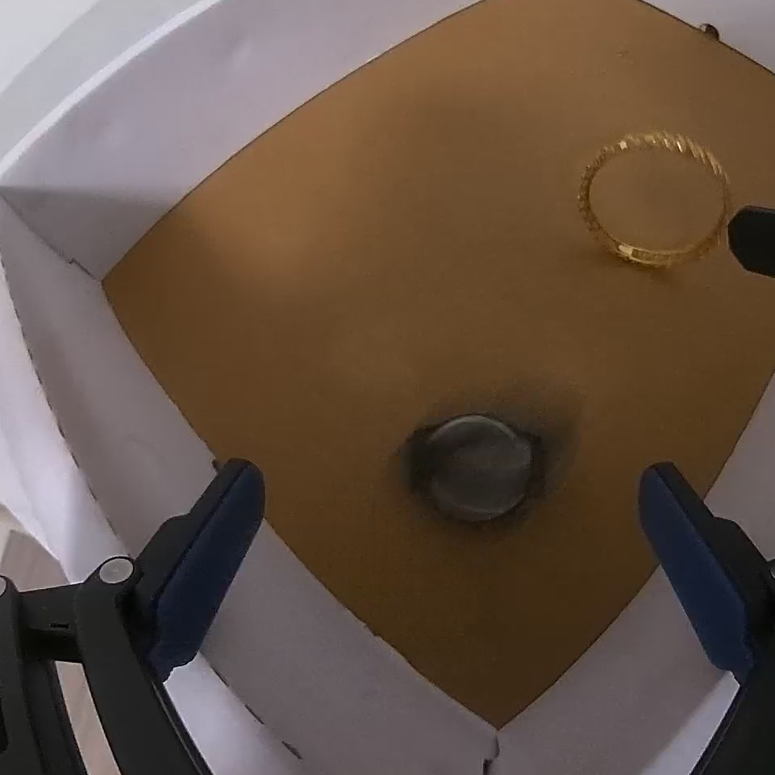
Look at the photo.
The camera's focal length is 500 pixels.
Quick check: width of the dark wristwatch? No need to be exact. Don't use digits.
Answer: five centimetres
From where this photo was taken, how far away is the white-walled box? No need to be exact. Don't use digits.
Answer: twenty-five centimetres
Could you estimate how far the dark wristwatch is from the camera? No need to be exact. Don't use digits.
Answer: seventeen centimetres
